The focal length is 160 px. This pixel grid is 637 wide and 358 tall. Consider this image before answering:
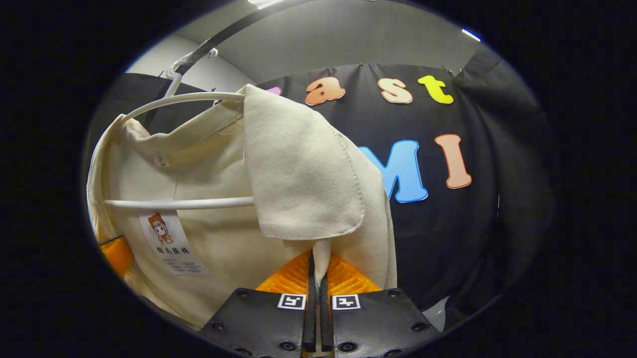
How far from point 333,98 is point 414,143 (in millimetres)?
484

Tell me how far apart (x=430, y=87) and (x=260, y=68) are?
2515 mm

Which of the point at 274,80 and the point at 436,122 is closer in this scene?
the point at 436,122

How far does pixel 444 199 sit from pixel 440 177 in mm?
111

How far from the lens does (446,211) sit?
1.689ft

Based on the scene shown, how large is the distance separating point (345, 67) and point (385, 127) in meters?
0.596

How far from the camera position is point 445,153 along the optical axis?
1.789 ft

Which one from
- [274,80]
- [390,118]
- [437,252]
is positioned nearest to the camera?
[437,252]

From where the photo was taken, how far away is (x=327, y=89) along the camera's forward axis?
751mm

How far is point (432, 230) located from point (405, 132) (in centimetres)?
50.0

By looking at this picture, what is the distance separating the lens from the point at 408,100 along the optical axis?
63.0 cm

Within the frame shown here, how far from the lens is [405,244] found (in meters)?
0.533

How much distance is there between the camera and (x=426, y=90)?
1.995 feet

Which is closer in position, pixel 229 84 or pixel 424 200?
pixel 424 200

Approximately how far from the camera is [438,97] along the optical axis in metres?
0.582

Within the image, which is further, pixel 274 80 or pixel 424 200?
pixel 274 80

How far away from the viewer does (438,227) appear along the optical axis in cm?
51.1

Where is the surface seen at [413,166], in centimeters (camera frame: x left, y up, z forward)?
(-38.9, 7.6, 57.8)

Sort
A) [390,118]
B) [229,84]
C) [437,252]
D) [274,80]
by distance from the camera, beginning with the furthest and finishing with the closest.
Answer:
[229,84]
[274,80]
[390,118]
[437,252]

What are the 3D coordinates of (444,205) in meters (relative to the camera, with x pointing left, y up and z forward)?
(-0.531, -0.108, 0.521)

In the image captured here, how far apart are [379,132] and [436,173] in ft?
1.072

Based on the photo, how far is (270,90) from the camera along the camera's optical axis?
0.848 meters

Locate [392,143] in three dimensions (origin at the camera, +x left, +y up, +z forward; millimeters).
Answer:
(-313, 193, 616)
